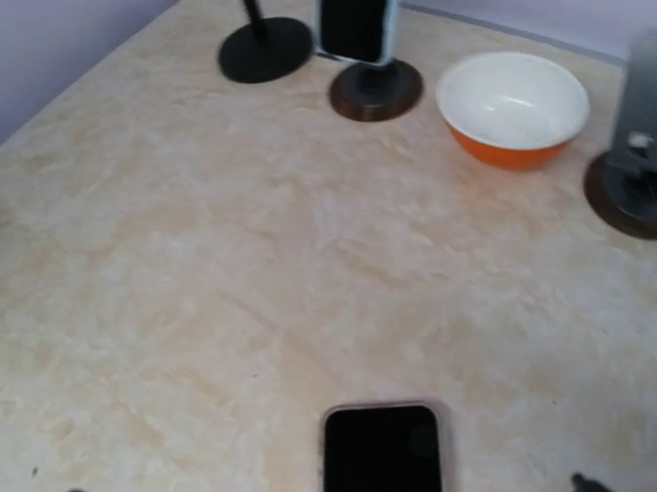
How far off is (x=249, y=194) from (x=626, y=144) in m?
0.302

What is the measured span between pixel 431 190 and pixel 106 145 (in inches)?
13.81

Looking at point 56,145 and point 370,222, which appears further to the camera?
point 56,145

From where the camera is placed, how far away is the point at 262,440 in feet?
1.069

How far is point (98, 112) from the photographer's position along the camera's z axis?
1.906 ft

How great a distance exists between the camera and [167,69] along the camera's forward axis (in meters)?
0.603

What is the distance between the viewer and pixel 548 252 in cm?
36.5

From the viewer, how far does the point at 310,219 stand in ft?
1.391

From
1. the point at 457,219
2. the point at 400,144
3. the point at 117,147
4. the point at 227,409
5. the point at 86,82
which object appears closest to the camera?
the point at 227,409

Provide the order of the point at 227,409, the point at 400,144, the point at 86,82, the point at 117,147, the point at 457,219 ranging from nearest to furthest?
the point at 227,409 → the point at 457,219 → the point at 400,144 → the point at 117,147 → the point at 86,82

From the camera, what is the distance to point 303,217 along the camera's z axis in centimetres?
42.6

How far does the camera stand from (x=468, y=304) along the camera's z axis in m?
0.354

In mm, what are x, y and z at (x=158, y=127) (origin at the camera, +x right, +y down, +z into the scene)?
(-176, -127, 537)

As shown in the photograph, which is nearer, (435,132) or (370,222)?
(370,222)

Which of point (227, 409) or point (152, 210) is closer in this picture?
point (227, 409)

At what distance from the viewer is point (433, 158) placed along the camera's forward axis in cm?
43.7

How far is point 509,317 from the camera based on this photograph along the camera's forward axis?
343mm

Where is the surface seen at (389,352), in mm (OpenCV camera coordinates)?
(44, 71, 345)

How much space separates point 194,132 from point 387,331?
11.69 inches

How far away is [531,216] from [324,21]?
241 millimetres

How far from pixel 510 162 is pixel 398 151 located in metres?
0.105

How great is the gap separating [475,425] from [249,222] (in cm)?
23.9

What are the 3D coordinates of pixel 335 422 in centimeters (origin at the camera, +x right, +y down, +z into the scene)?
(0.7, 10.9, 31.5)
